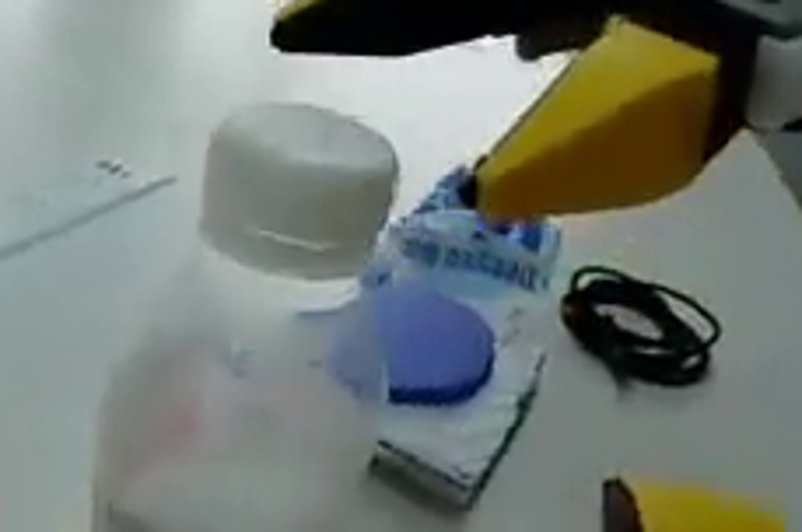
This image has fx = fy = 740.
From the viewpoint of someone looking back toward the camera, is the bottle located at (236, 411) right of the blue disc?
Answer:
Yes
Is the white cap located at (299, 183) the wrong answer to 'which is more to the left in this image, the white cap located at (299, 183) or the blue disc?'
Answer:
No
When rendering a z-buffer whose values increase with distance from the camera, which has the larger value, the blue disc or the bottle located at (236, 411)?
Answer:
The blue disc
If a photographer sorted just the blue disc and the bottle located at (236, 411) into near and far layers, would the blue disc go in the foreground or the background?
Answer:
The background
